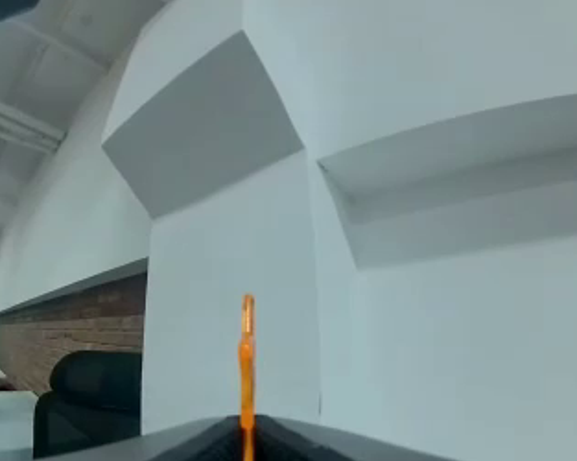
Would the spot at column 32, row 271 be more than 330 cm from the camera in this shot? nope
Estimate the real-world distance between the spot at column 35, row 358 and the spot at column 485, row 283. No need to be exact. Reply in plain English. The straight-line distance between the spot at column 35, row 358 and the spot at column 485, row 283 is 247 cm.
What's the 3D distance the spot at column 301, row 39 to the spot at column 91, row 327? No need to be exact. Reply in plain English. Measured point to point, the spot at column 301, row 39 and the spot at column 91, row 327 are 131 cm apart.
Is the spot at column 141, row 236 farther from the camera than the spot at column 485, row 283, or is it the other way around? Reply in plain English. Comparing the spot at column 485, row 283 and the spot at column 141, row 236, the more distant object is the spot at column 141, row 236.
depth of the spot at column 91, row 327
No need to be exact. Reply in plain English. The camera is separated from the spot at column 91, row 327 by 100 cm.
